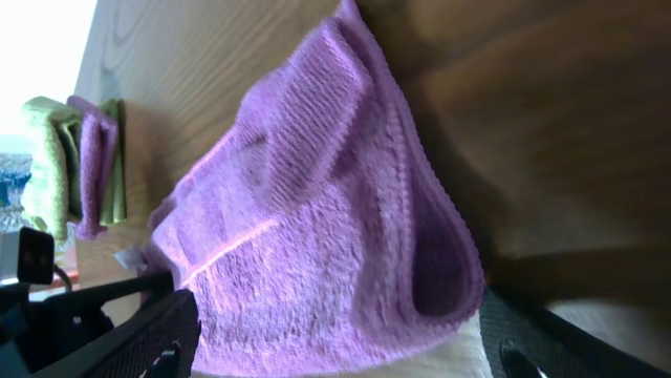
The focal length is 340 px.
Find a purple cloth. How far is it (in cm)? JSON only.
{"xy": [96, 142], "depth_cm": 36.9}
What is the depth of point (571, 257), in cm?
8.1
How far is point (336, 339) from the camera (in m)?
0.115
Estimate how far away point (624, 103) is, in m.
0.072
